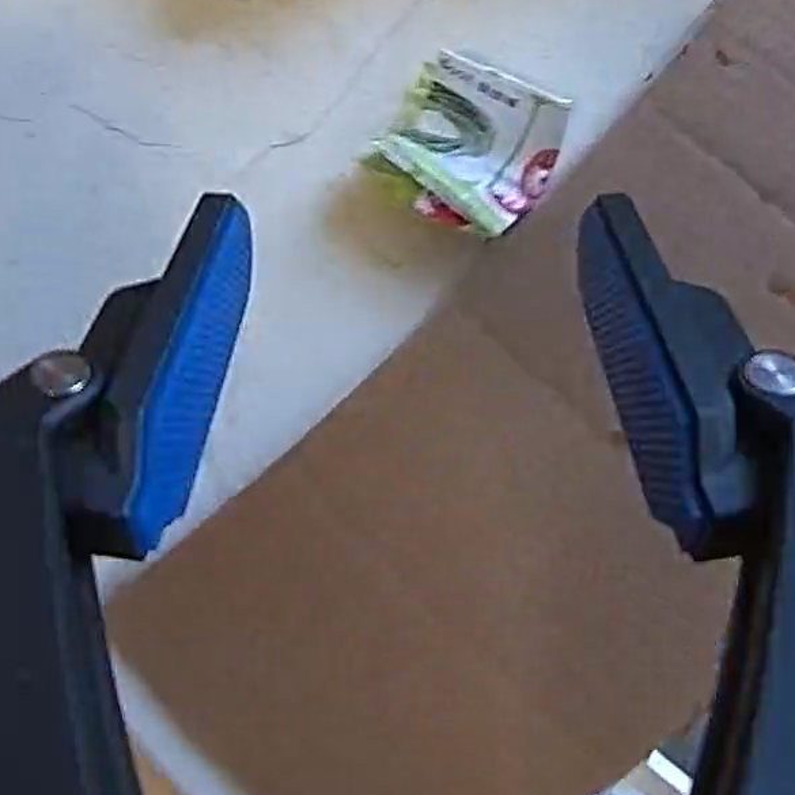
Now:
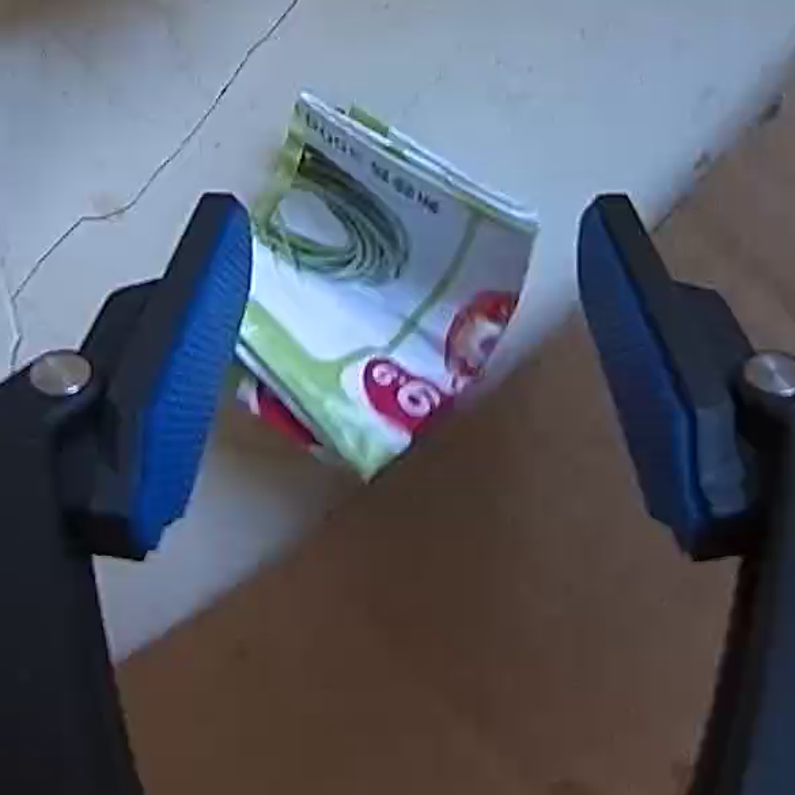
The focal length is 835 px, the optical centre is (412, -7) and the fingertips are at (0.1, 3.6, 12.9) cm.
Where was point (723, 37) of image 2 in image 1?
[655, 21]
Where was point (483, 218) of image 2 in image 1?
[542, 104]
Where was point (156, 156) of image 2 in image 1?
[324, 104]
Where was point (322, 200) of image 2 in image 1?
[442, 114]
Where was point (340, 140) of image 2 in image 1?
[460, 71]
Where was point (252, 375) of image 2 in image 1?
[425, 190]
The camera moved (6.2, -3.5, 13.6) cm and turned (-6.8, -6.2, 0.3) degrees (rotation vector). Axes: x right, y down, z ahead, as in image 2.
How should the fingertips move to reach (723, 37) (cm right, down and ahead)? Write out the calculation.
Match in image 1: (655, 21)
Lens distortion: small
With the camera's turn undone = (655, 21) rotated by (6.8, 6.2, -0.3) degrees = (758, -81)
Parallax in y = -81 - 37 = -118 px
Pixels from centre = -81 - (-7) = -74 px
Depth = (focal length · move down - pixels from centre · move ahead) / parallax = (835 · (-3.5) - (-74) · 13.6) / (-118) = (-2922.5 - (-1006.4)) / (-118) = -1916.1 / (-118) = 16.2 cm
Right of the camera ≈ 6.3 cm
Down from the camera ≈ 0.9 cm
From the fingertips = (right, down, depth) - fingertips = (6.3, 0.9, 16.2) - (0.1, 3.6, 12.9) = (6.2, -2.7, 3.3) cm
Between the fingers? no
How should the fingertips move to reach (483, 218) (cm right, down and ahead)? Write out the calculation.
Match in image 1: (542, 104)
Lens distortion: small
With the camera's turn undone = (542, 104) rotated by (6.8, 6.2, -0.3) degrees = (635, 5)
Parallax in y = 5 - 218 = -213 px
Pixels from centre = 5 - (-7) = 12 px
Depth = (focal length · move down - pixels from centre · move ahead) / parallax = (835 · (-3.5) - 12 · 13.6) / (-213) = (-2922.5 - 163.2) / (-213) = -3085.7 / (-213) = 14.5 cm
Right of the camera = (x - centre x) · depth / focal length = (483 - 412) · 14.5 / 835 = 1.2 cm
Down from the camera = (y - centre y) · depth / focal length = (218 - (-7)) · 14.5 / 835 = 3.9 cm
From the fingertips = (right, down, depth) - fingertips = (1.2, 3.9, 14.5) - (0.1, 3.6, 12.9) = (1.1, 0.3, 1.6) cm
Between the fingers? maybe
